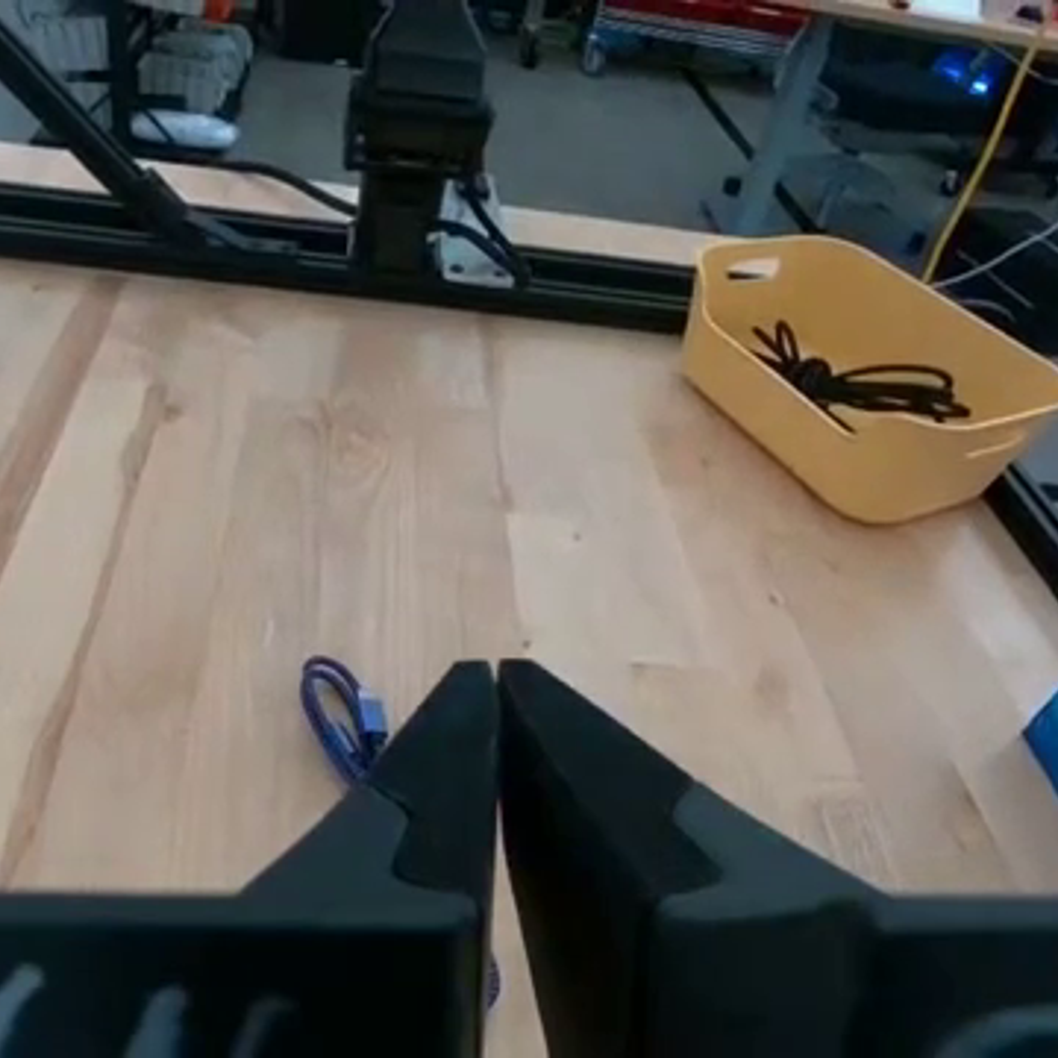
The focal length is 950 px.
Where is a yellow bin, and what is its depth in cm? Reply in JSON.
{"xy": [894, 468], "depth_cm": 48.7}
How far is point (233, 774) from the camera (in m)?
0.349
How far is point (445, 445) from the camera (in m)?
0.520
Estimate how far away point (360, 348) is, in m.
0.584
